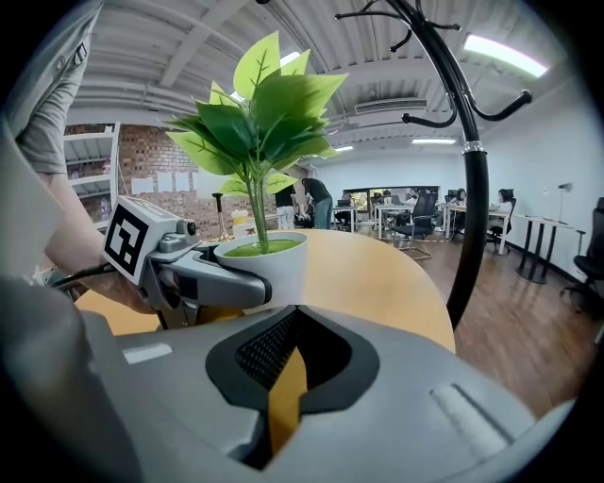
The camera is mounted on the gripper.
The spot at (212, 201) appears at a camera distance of 91 inches.
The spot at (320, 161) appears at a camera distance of 191 inches.
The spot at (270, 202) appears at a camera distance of 141 inches.
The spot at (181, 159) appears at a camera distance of 68 inches.
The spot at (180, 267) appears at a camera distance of 4 inches.
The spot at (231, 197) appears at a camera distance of 104 inches.
